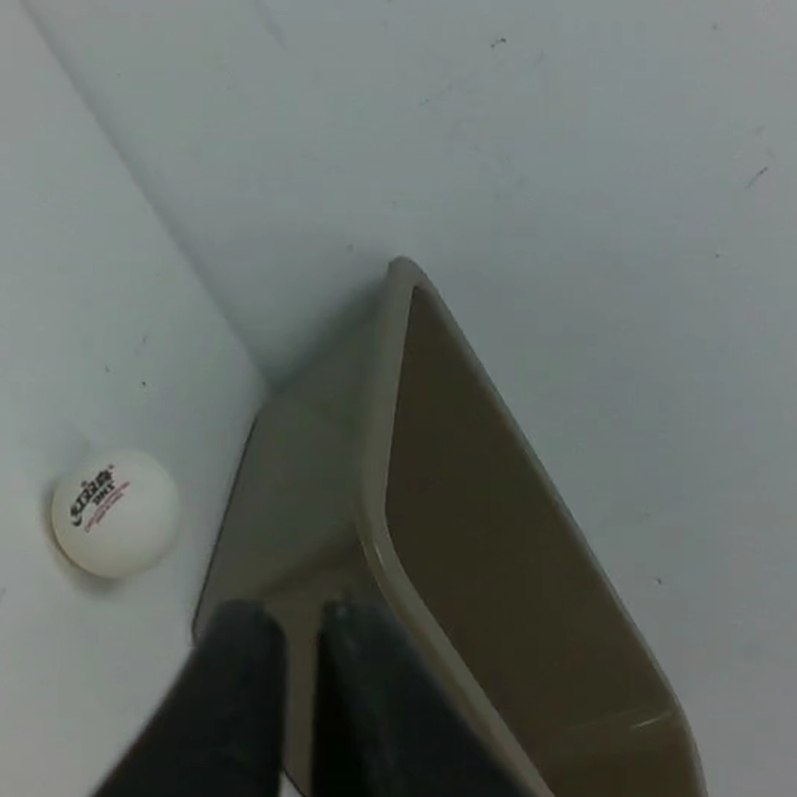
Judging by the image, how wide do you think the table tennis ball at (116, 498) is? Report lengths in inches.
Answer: ~1.5 inches
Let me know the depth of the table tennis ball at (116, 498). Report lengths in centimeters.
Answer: ~41.2 centimeters
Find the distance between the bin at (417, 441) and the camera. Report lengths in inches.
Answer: ~24.0 inches
